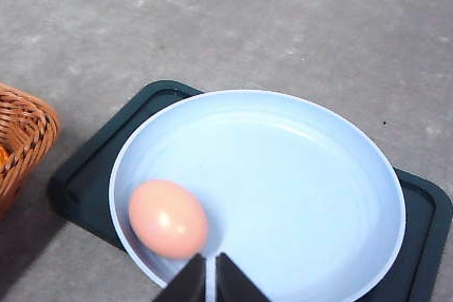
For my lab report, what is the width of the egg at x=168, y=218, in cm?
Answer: 5.4 cm
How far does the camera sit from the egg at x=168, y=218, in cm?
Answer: 28.9 cm
